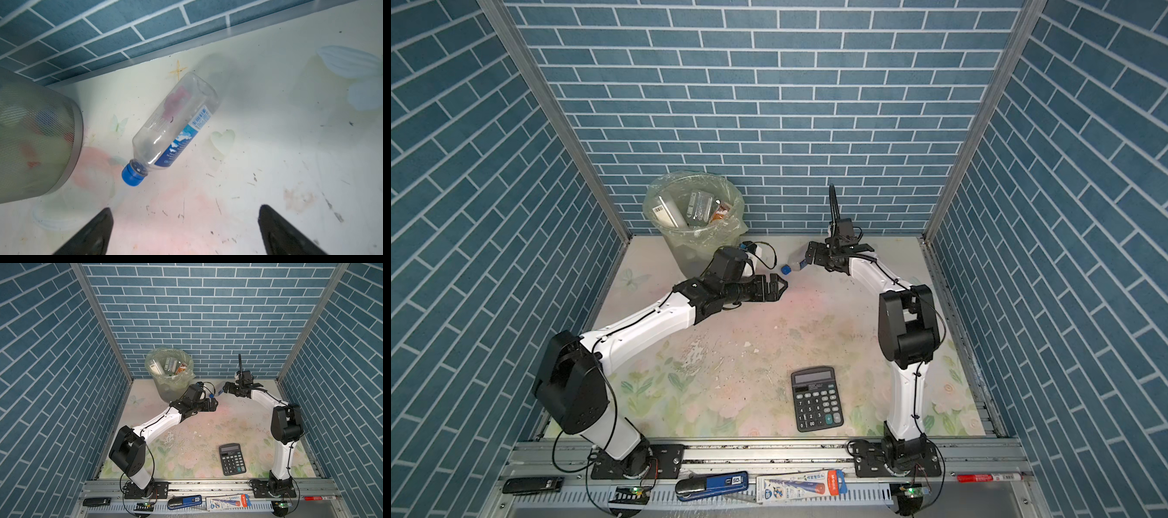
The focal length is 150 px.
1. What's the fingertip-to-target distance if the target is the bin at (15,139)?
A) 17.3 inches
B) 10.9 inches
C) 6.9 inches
B)
